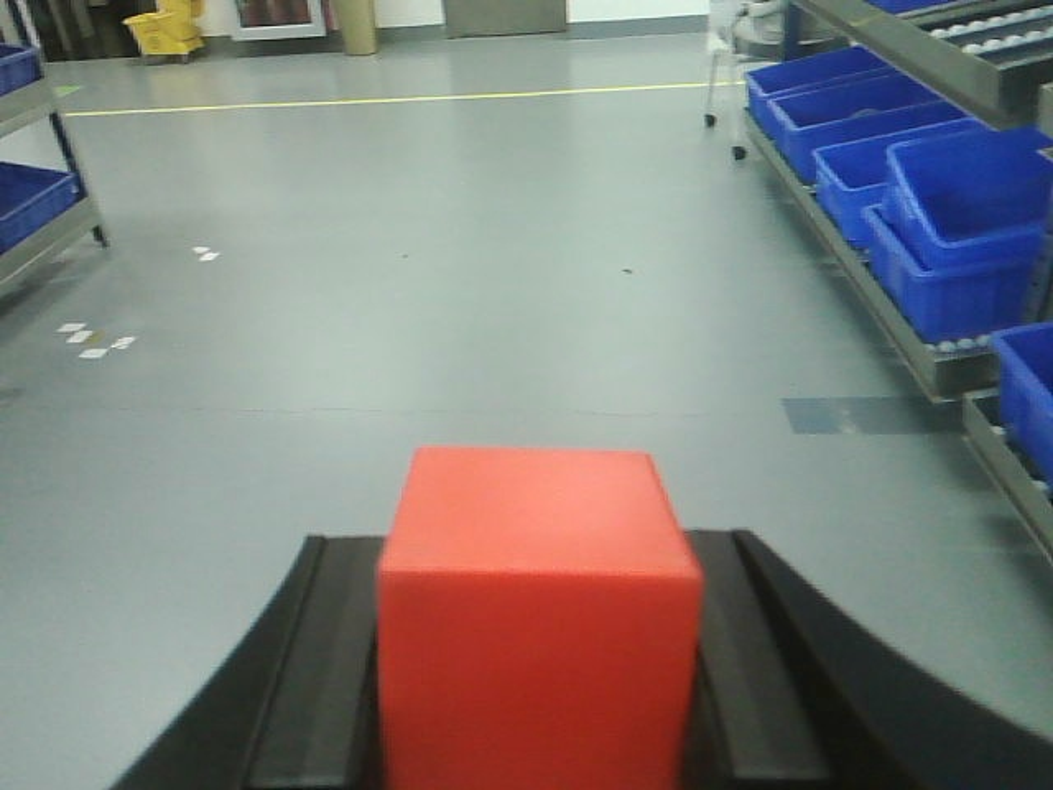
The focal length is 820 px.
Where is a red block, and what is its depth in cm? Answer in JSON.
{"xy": [538, 580], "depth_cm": 8.0}
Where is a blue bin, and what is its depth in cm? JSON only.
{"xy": [971, 300], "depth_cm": 157.2}
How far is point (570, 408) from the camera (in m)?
1.89
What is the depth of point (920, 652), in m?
1.25
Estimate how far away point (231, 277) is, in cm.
252.8
